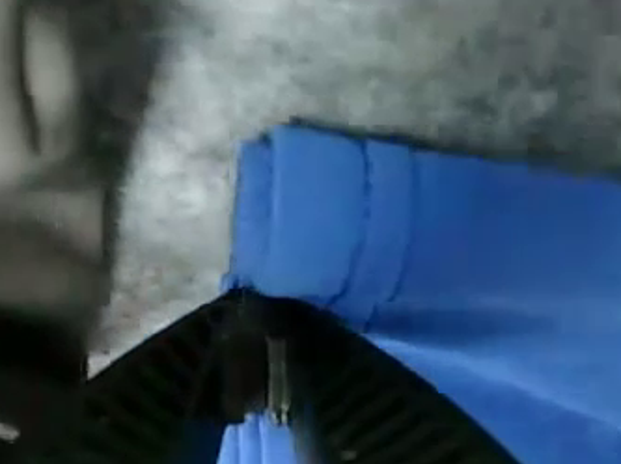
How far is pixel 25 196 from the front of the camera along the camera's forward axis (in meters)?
0.114

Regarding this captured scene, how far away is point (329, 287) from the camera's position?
0.388ft

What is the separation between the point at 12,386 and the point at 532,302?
0.252 ft

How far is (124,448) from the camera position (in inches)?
3.82

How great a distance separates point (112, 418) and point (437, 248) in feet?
0.156

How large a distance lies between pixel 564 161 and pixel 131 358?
0.207 feet

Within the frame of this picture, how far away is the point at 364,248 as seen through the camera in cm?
11.5

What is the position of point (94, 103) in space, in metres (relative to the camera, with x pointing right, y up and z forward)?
(-0.028, 0.016, 0.107)

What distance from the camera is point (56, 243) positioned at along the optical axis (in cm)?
12.1

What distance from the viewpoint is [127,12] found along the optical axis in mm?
98

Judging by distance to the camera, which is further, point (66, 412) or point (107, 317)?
point (107, 317)

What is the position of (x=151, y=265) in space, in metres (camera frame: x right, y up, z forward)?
(-0.024, -0.005, 0.128)

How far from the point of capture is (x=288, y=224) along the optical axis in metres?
0.113

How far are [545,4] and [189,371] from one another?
0.208ft

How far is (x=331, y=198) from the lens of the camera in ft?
0.364

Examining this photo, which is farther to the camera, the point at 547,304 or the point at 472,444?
the point at 547,304

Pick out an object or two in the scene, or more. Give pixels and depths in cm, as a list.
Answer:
- blue shirt (620,317): 12.6 cm
